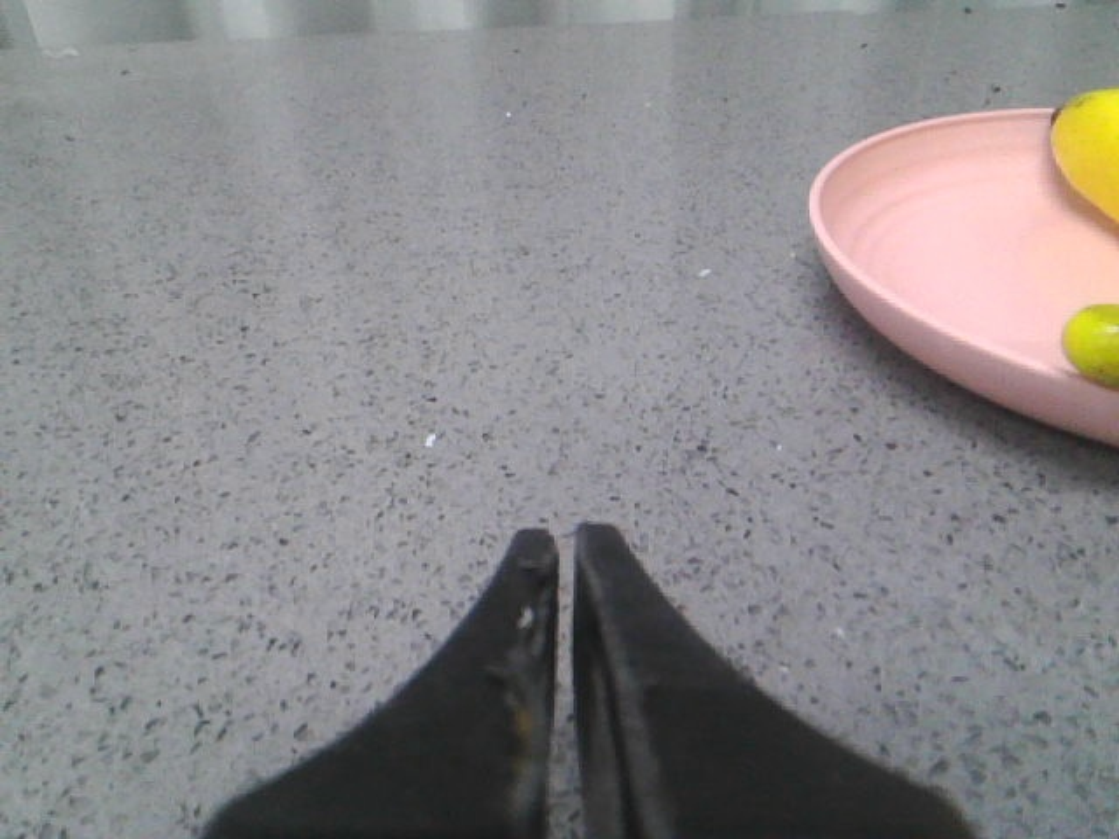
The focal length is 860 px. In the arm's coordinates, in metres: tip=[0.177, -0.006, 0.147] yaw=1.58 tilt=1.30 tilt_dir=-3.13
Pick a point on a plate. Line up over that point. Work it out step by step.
Plate: pixel (927, 263)
Going straight down, the gripper lands at: (553, 796)
Offset right in the image ≈ 0.122 m
Offset up in the image ≈ 0.177 m
Image right, in the arm's axes = (cos(yaw), sin(yaw)) = (cos(1.58), sin(1.58)) = (-0.009, 1.000)
Image up, in the arm's axes = (-sin(yaw), cos(yaw)) = (-1.000, -0.009)
Move = offset right × image right + offset up × image up = 0.122 × (-0.009, 1.000) + 0.177 × (-1.000, -0.009) = (-0.178, 0.120) m
Target = tip + move = (0.177, -0.006) + (-0.178, 0.120) = (-0.001, 0.114) m
Distance to move = √((-0.178)² + 0.120²) = 0.215 m
Lined up already (within 0.02 m)? 0.215 ≥ 0.02, so no
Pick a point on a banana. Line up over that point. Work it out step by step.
Banana: pixel (1093, 147)
Going straight down, the gripper lands at: (553, 796)
Offset right in the image ≈ 0.178 m
Offset up in the image ≈ 0.204 m
Image right, in the arm's axes = (cos(yaw), sin(yaw)) = (cos(1.58), sin(1.58)) = (-0.009, 1.000)
Image up, in the arm's axes = (-sin(yaw), cos(yaw)) = (-1.000, -0.009)
Move = offset right × image right + offset up × image up = 0.178 × (-0.009, 1.000) + 0.204 × (-1.000, -0.009) = (-0.206, 0.176) m
Target = tip + move = (0.177, -0.006) + (-0.206, 0.176) = (-0.029, 0.170) m
Distance to move = √((-0.206)² + 0.176²) = 0.271 m
Lined up already (within 0.02 m)? 0.271 ≥ 0.02, so no
